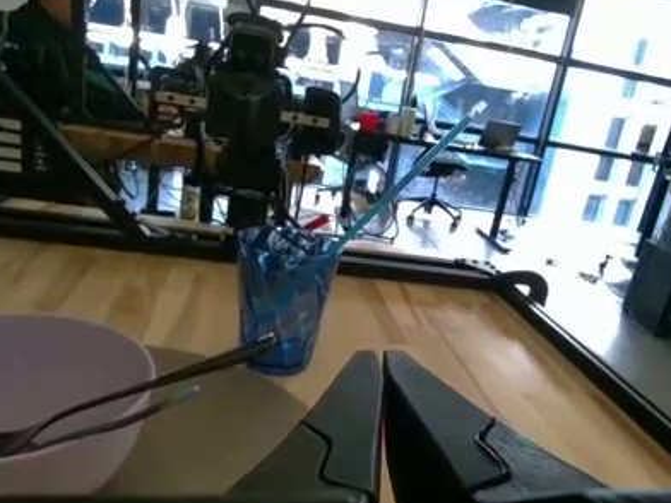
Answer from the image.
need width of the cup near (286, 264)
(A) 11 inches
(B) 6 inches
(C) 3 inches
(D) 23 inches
(C)
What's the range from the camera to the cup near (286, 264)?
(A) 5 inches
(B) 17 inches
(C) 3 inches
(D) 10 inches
(B)
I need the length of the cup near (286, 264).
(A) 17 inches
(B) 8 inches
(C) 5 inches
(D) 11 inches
(C)
